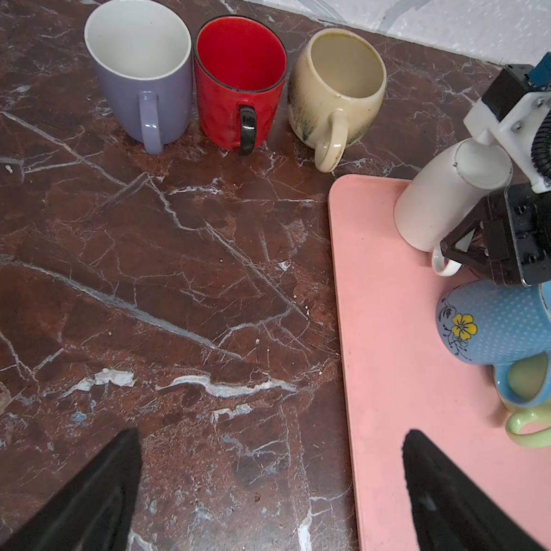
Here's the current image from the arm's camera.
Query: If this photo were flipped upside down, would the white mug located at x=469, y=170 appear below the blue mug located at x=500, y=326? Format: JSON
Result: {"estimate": "yes"}
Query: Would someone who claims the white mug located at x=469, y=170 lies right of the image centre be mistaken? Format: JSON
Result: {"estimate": "no"}
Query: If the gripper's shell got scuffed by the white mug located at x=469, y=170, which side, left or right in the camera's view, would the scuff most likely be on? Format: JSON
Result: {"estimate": "right"}
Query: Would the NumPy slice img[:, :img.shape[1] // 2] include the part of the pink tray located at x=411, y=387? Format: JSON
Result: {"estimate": "no"}
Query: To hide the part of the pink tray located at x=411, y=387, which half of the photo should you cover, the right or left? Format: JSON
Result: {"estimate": "right"}
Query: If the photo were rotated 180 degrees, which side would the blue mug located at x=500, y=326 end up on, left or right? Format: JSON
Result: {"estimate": "left"}
